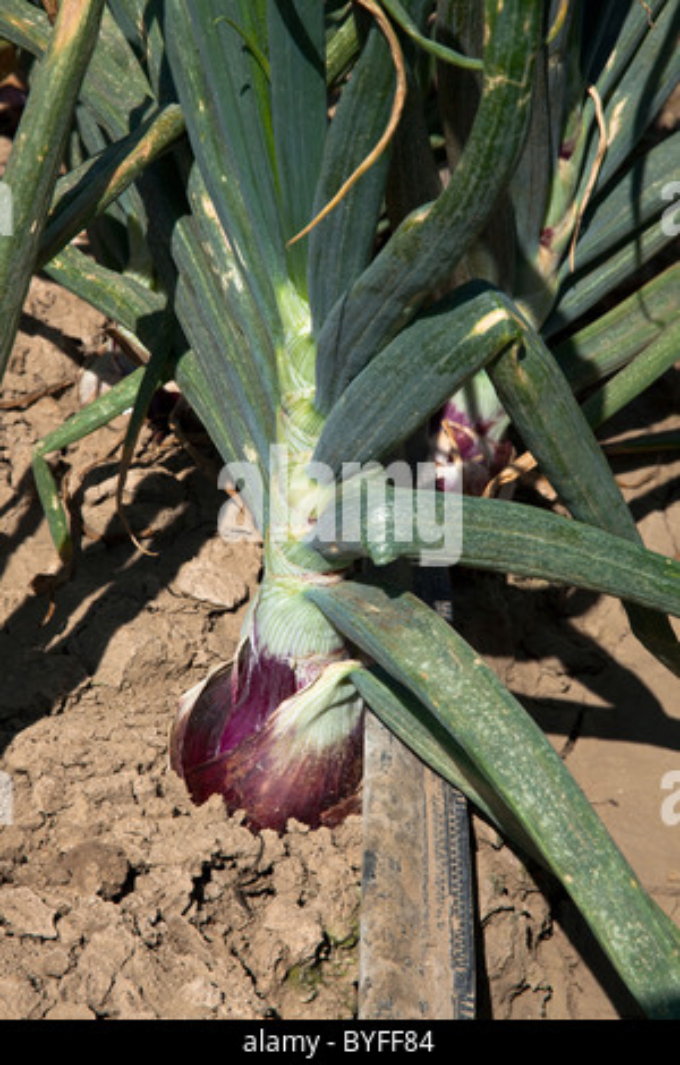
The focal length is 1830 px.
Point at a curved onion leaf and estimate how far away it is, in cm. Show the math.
Location: (415, 375)
Opposite edges: (318, 461), (502, 295)
Apparent size = √((502 - 318)² + (461 - 295)²) = 248 px
Physical size ≈ 11.0 cm
Distance from the camera = focal length × physical size / apparent size = 1830 × 11.0 / 248 = 81.2 cm
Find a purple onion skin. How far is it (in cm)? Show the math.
Location: (264, 751)
Opposite edges: (196, 699), (347, 814)
Apparent size = √((347 - 196)² + (814 - 699)²) = 190 px
Physical size ≈ 9.4 cm
Distance from the camera = focal length × physical size / apparent size = 1830 × 9.4 / 190 = 90.5 cm
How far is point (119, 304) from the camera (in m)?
0.971
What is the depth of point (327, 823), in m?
0.911
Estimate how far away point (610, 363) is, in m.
1.012
